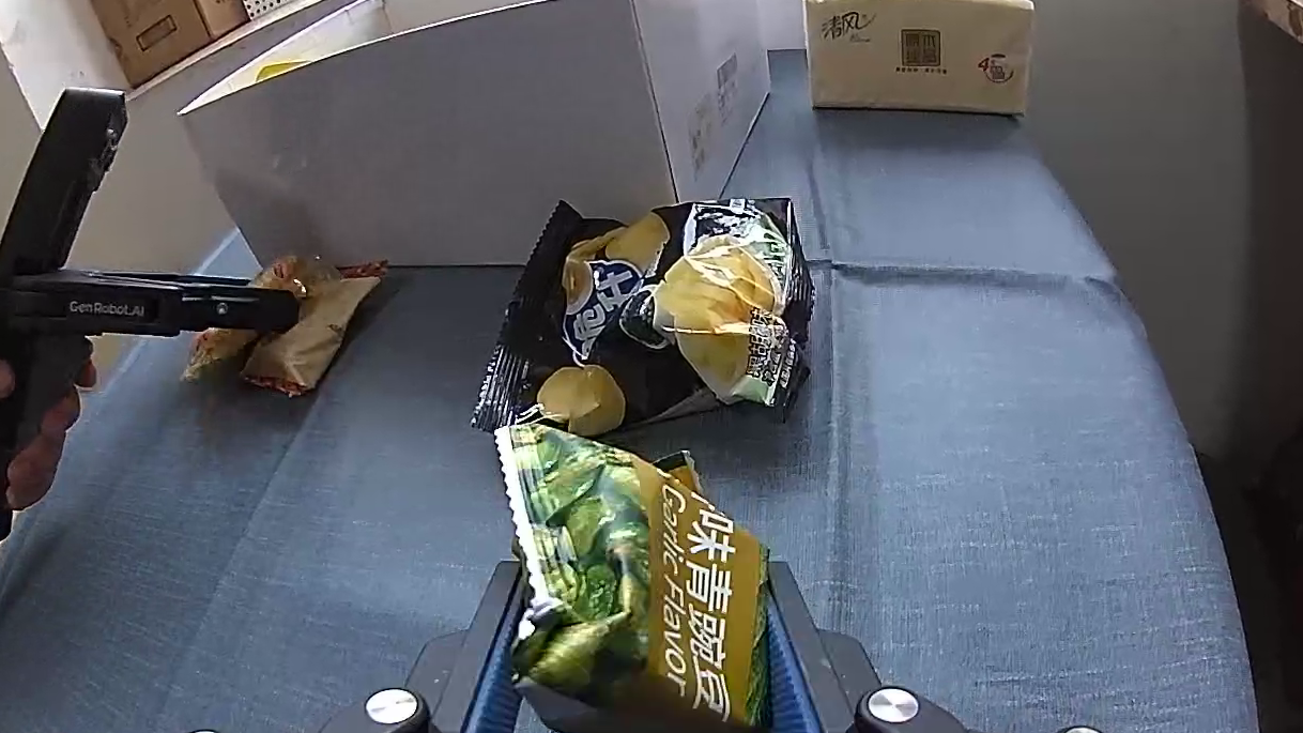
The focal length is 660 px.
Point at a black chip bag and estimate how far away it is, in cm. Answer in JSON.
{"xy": [687, 307], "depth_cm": 19.7}
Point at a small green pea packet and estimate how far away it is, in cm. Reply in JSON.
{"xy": [639, 651], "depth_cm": 8.3}
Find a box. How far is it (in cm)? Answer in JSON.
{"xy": [889, 36], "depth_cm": 30.8}
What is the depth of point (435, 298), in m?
0.297
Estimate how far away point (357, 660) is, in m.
0.177
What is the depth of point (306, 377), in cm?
26.6
